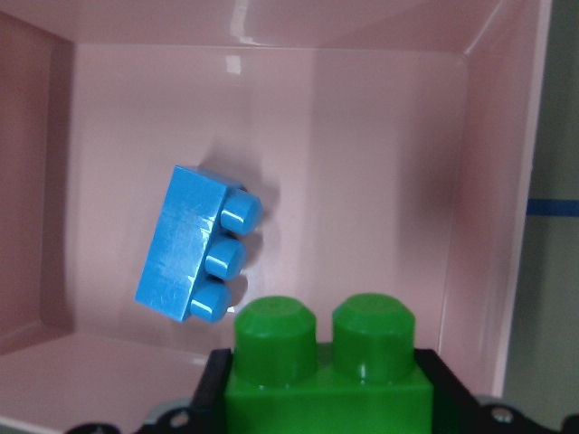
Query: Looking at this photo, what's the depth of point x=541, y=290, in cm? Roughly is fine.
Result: 26
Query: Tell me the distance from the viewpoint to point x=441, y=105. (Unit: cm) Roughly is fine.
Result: 26
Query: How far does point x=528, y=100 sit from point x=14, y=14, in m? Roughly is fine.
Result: 0.31
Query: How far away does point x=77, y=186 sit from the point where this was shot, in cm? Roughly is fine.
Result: 32
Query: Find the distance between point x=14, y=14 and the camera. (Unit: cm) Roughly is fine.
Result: 28
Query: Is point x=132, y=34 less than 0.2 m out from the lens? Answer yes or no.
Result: No
